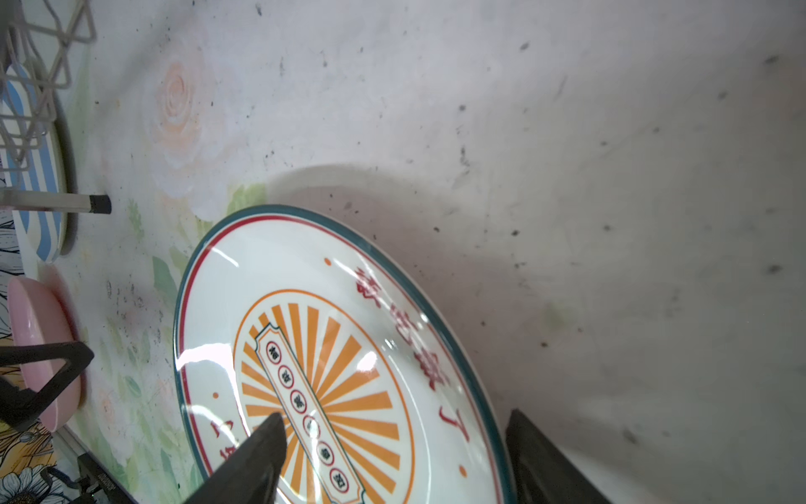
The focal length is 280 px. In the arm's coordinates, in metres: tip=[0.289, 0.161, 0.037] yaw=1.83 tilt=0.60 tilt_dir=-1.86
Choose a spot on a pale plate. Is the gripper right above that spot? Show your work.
Pale plate: pixel (309, 333)
Going straight down, the gripper lands at: (420, 396)
Gap right in the picture ≈ -0.060 m
Gap up in the picture ≈ 0.011 m
Picture right, in the arm's axes = (cos(yaw), sin(yaw)) = (cos(1.83), sin(1.83)) = (-0.256, 0.967)
Picture up, in the arm's axes = (-sin(yaw), cos(yaw)) = (-0.967, -0.256)
Move = gap right × picture right + gap up × picture up = -0.060 × (-0.256, 0.967) + 0.011 × (-0.967, -0.256) = (0.005, -0.061) m
Target = tip + move = (0.289, 0.161) + (0.005, -0.061) = (0.294, 0.100) m
Length of the move = √(0.005² + (-0.061)²) = 0.061 m
Lined up (within 0.02 m)? 0.061 ≥ 0.02, so no
